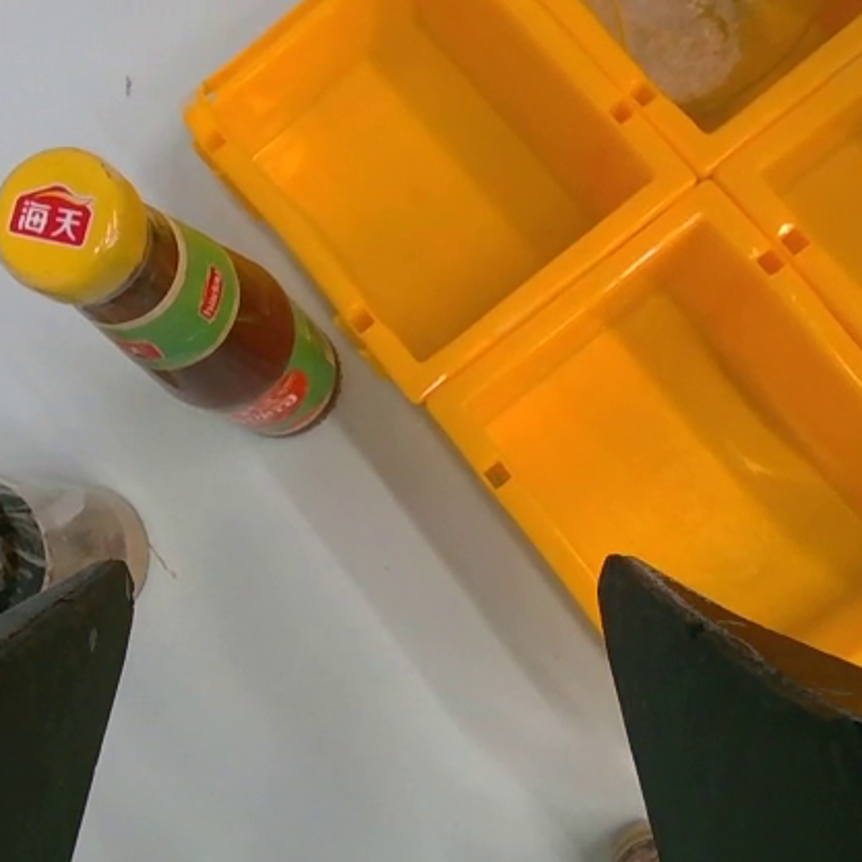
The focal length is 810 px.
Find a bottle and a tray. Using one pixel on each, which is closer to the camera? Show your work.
Bottle: pixel (193, 311), depth ≈ 21.7 cm
Tray: pixel (685, 416), depth ≈ 33.1 cm
Compare the depths: 21.7 < 33.1
Closer to the camera: bottle
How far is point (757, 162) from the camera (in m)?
0.260
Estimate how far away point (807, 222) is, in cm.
32.8
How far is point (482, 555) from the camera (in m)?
0.343
